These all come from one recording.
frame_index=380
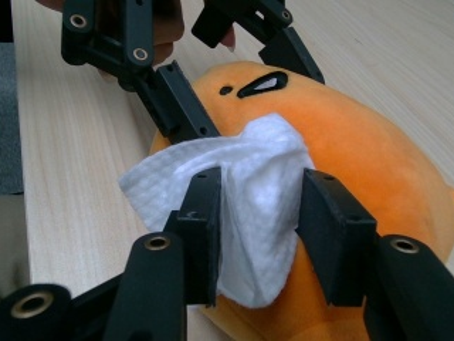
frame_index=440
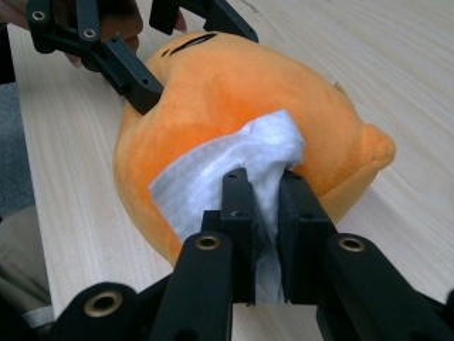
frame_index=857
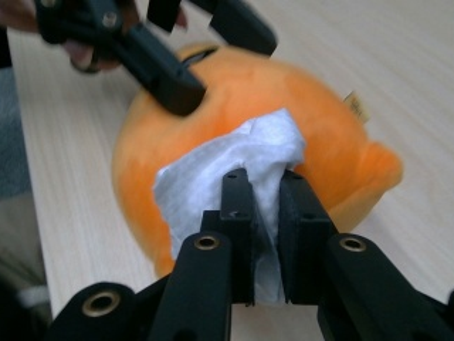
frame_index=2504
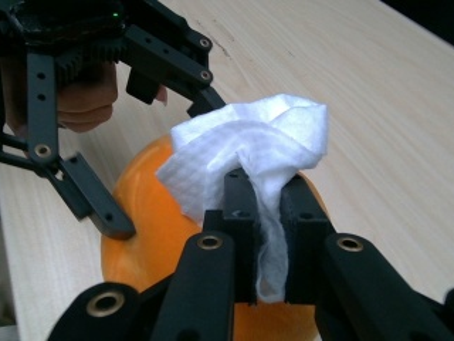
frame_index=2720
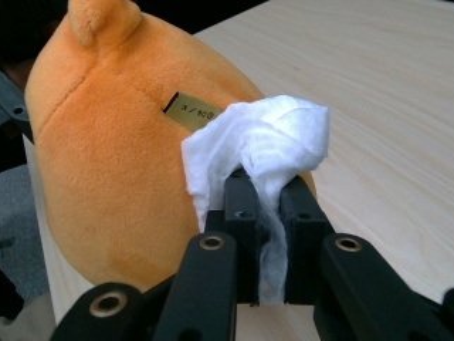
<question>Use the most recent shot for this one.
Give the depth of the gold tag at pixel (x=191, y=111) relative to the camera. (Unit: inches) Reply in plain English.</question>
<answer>The gold tag at pixel (x=191, y=111) appears at a camera distance of 4.3 inches.</answer>
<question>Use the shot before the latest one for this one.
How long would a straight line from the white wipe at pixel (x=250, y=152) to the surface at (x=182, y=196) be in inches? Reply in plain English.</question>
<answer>The white wipe at pixel (x=250, y=152) and the surface at (x=182, y=196) sit about 1.1 inches from each other.</answer>
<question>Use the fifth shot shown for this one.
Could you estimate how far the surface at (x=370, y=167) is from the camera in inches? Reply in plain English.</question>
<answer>As far as I can tell, the surface at (x=370, y=167) is 10.5 inches from the camera.</answer>
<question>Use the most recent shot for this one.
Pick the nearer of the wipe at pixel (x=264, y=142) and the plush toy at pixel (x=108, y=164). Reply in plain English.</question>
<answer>Comparing how far the wipe at pixel (x=264, y=142) and the plush toy at pixel (x=108, y=164) are from the camera, the nearer is the wipe.</answer>
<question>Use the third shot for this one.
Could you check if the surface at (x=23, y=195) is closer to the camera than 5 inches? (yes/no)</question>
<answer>no</answer>
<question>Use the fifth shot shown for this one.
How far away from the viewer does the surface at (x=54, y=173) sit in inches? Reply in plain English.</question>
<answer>The surface at (x=54, y=173) lies at roughly 4.7 inches from the camera.</answer>
